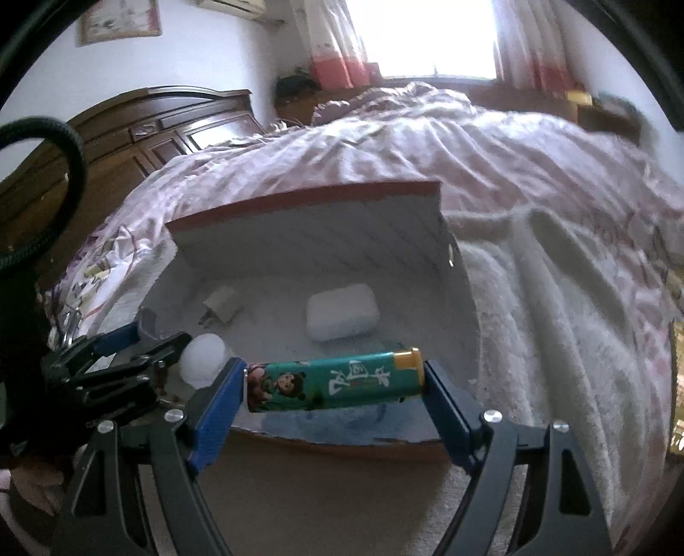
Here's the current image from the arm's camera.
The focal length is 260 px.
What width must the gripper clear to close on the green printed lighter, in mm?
The green printed lighter: about 21 mm.

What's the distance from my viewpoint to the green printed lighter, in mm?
105 mm from the camera.

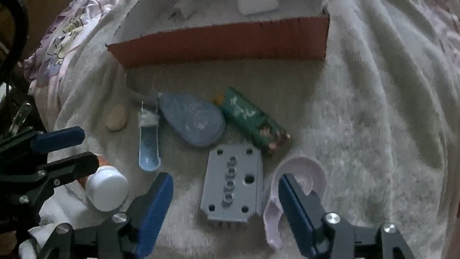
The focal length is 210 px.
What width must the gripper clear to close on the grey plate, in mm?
The grey plate: about 44 mm.

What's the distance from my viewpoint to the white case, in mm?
241 mm from the camera.

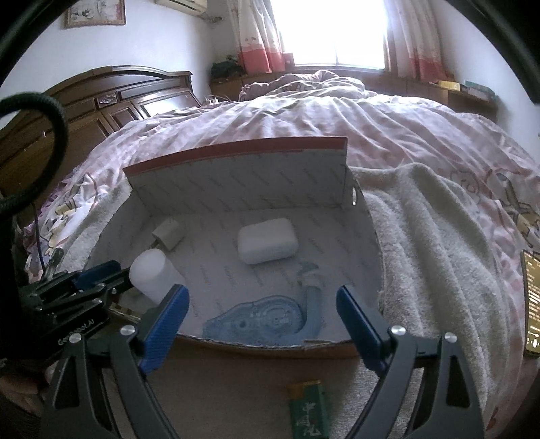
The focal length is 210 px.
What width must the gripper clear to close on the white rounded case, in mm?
The white rounded case: about 40 mm.

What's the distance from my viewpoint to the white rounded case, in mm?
189 mm from the camera.

